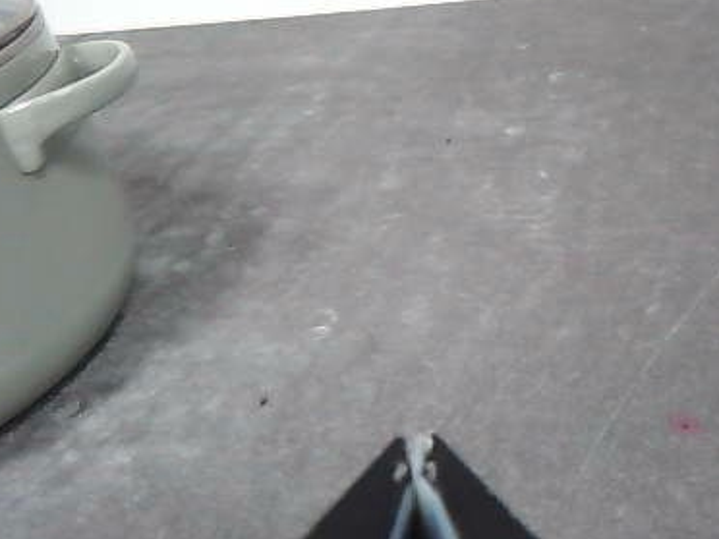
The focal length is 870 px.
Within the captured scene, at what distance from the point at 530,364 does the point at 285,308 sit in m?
0.121

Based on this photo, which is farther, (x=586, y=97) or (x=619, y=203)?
(x=586, y=97)

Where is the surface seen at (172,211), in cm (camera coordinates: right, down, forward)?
(-10.6, -3.3, 50.5)

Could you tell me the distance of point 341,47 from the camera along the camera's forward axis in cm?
70.9

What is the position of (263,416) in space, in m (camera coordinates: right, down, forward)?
(-0.037, 0.056, 0.336)

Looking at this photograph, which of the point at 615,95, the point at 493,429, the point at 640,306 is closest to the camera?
the point at 493,429

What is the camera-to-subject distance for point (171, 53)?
0.769 m

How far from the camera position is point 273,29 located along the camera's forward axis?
0.778 m

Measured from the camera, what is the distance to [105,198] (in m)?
0.373

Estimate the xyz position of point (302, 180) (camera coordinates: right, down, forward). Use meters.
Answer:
(-0.033, -0.051, 0.509)

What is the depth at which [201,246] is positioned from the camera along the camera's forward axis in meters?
0.462

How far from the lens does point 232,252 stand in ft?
1.481

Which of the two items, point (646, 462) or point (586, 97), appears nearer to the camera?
point (646, 462)

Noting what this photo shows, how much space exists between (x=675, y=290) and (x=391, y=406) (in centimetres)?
12.9

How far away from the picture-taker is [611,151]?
46.9cm

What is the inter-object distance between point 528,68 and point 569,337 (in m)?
0.305

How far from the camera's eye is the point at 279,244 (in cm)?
44.9

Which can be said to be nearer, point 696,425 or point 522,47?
point 696,425

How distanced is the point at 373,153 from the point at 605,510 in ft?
1.001

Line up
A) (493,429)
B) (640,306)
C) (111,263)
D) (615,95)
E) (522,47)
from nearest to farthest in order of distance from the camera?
(493,429)
(640,306)
(111,263)
(615,95)
(522,47)

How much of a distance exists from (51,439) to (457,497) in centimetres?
27.9

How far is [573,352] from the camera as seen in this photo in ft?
1.091

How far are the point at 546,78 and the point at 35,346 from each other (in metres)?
0.377
